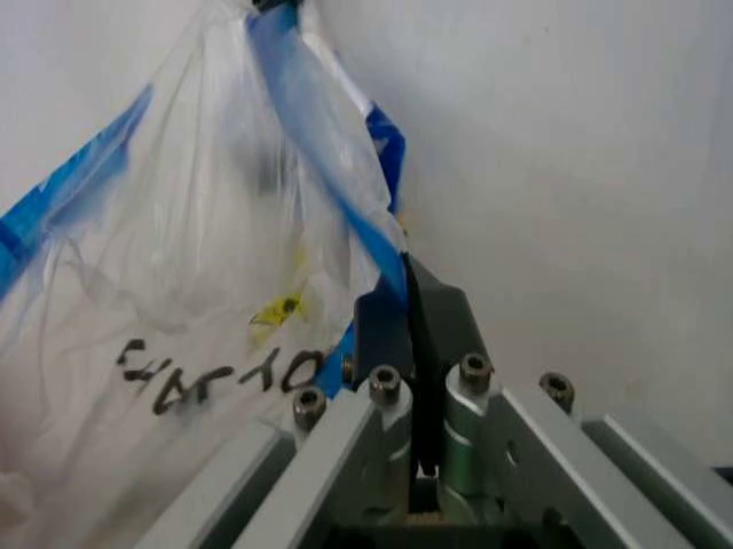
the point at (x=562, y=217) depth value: 40.7 cm
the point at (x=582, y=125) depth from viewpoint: 37.5 cm
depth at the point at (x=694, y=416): 45.1 cm
